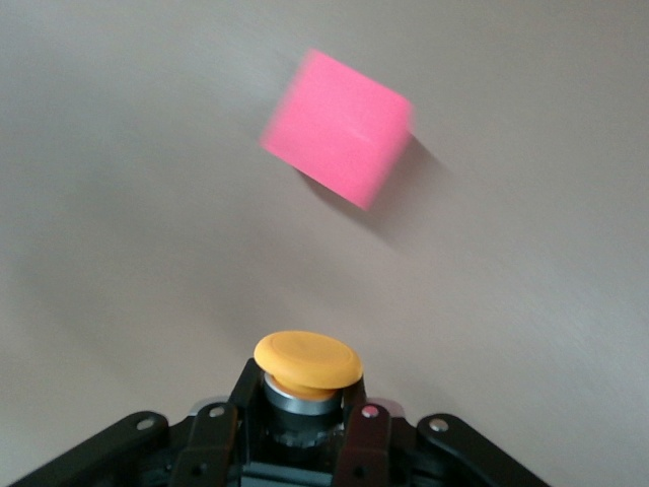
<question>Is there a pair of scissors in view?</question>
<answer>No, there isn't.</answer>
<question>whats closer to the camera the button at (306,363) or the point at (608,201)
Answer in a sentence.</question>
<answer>Between the button at (306,363) and the point at (608,201), the lens is nearest to the button at (306,363).</answer>
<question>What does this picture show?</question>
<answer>A pink block lies on a plain grey surface, with a black gripper holding a rounded yellow-topped object at the bottom edge.</answer>
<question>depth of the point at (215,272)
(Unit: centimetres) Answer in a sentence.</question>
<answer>From the viewpoint of this photo, the point at (215,272) is 28.4 centimetres away.</answer>
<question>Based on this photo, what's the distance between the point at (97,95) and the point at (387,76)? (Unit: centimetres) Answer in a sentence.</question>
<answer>The distance separating the point at (97,95) and the point at (387,76) is roughly 22.3 centimetres.</answer>
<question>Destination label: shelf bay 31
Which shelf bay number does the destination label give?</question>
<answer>The label gives shelf bay 31.</answer>
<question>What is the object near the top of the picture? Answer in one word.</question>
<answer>Block</answer>
